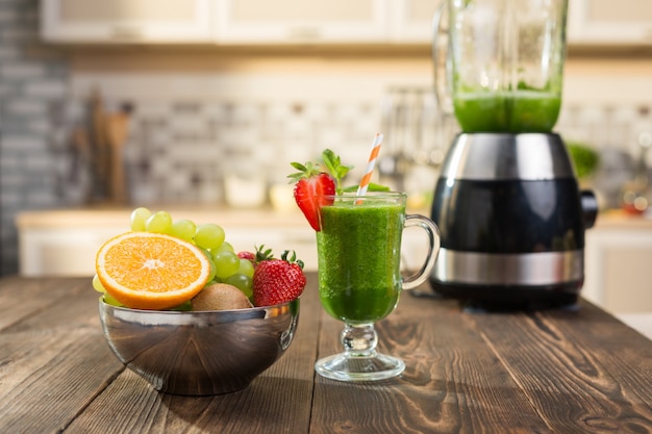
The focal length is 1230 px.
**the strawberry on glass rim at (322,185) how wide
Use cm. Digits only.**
3.6

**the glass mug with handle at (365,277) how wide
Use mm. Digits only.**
82

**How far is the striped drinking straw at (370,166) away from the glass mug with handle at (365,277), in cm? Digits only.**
8.7

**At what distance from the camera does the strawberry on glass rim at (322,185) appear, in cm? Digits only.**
94.6

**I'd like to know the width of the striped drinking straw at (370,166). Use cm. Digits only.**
0.5

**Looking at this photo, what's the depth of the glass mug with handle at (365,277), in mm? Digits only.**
964

